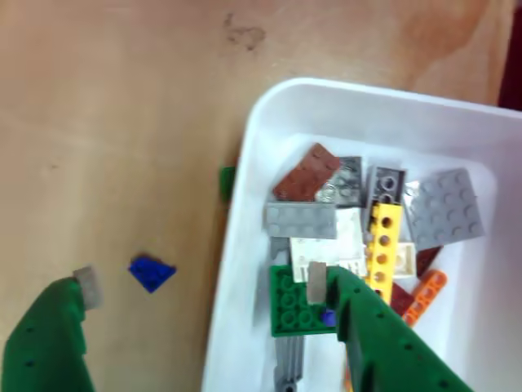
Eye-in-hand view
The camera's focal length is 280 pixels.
Q: If the image is turned a quarter turn clockwise, does the yellow beam located at 382,249 end up higher or lower than the small blue Lego located at 152,273?
[A] lower [B] higher
A: A
Q: If a sideways scanning beam hits the small blue Lego located at 152,273 after the yellow beam located at 382,249, is it travelling toward the right or left?
[A] left [B] right
A: A
